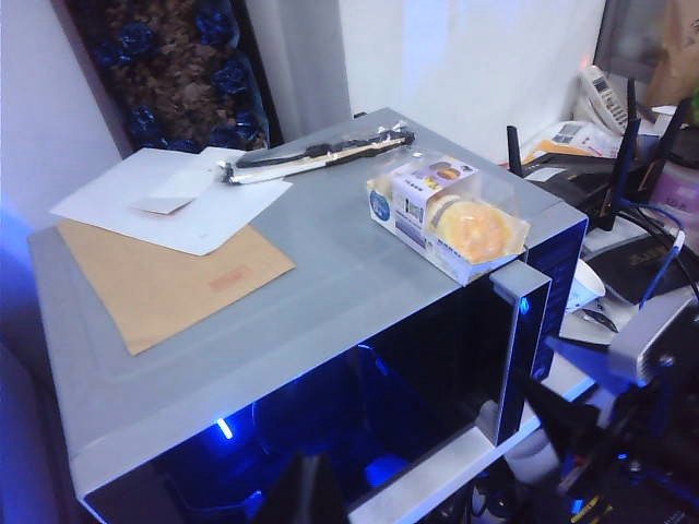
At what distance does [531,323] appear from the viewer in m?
0.423

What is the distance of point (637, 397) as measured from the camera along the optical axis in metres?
0.339

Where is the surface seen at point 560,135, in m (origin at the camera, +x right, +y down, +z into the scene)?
(0.414, -0.261, 1.021)

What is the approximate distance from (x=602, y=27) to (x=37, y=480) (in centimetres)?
127.2

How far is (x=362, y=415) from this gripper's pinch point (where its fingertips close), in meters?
0.342

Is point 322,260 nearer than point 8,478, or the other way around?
point 322,260

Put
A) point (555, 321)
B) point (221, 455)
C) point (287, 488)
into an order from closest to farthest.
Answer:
point (287, 488)
point (221, 455)
point (555, 321)

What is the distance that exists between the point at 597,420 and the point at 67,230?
1.630 ft

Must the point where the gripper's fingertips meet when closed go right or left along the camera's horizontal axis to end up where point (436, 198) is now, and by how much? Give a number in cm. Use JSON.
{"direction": "right", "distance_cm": 6.9}

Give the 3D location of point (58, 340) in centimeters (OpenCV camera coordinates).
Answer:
(-23.3, 6.0, 38.7)

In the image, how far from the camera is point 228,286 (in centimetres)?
41.4

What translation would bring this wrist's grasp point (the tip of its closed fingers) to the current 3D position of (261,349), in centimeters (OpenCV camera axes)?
(-6.2, 2.6, 26.8)

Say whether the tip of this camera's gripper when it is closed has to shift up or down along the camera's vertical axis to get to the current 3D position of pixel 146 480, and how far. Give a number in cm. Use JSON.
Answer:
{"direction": "down", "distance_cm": 10.0}

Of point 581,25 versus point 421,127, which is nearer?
point 421,127

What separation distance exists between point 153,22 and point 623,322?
740 mm

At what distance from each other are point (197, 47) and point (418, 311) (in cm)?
51.1

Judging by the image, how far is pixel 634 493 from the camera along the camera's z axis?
74.6 cm

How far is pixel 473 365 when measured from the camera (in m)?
0.481

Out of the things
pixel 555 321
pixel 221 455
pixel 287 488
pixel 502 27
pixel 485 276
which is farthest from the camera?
pixel 502 27

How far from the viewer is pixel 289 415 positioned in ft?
1.196

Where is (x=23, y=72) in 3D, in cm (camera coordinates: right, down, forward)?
(-43.6, -24.8, 64.4)

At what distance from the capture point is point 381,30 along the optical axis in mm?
716

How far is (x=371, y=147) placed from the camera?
0.554 metres

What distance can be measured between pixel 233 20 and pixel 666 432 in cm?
67.9

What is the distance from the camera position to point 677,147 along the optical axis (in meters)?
0.843

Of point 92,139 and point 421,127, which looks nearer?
point 421,127

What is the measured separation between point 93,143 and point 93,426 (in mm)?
543
